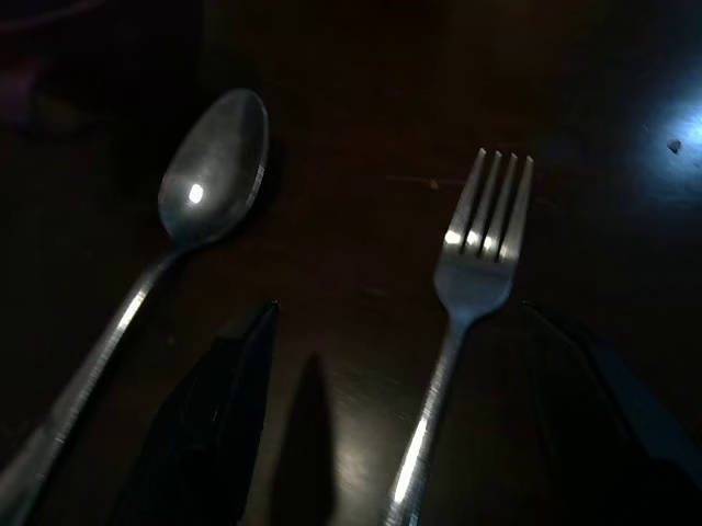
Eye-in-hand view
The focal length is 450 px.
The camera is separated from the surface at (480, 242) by 13.7 centimeters.
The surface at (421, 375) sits 12.0 centimeters from the camera.
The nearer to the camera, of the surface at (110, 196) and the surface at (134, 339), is the surface at (134, 339).
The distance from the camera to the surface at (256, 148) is 15.7 centimeters.
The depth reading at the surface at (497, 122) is 16.7 centimeters.
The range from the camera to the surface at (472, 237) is 13.7 centimeters.
